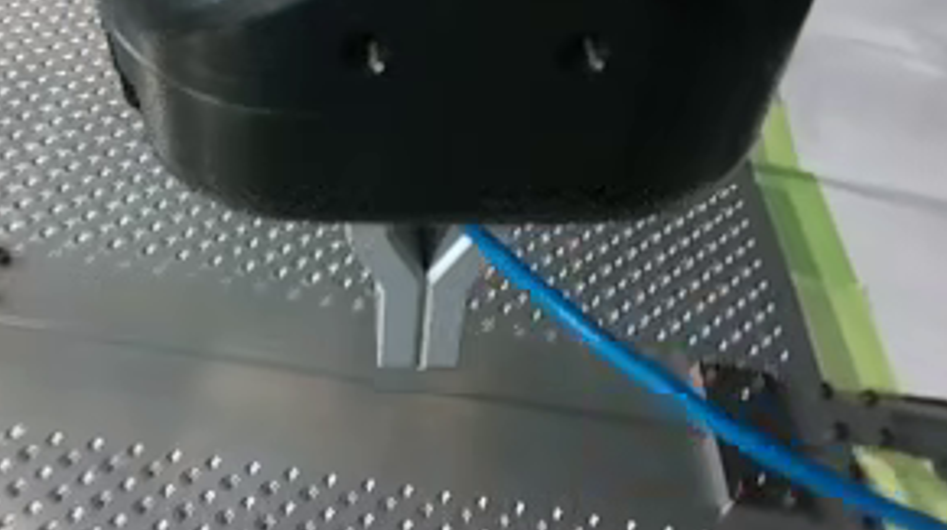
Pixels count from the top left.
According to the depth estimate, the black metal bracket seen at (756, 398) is 0.589 m from the camera.
